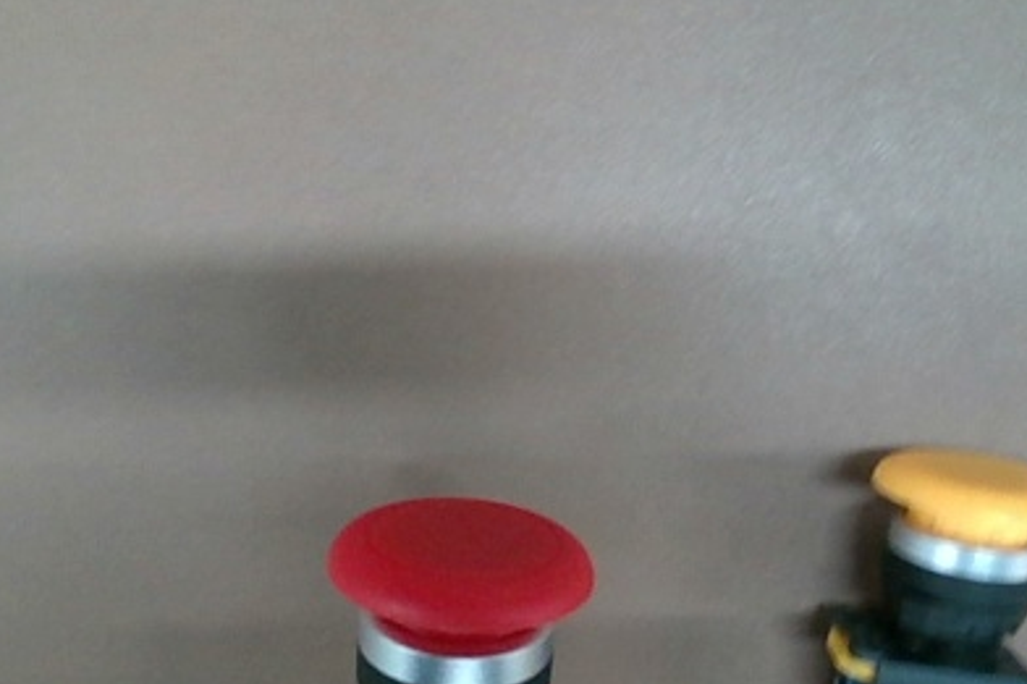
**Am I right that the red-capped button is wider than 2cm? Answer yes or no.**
Yes

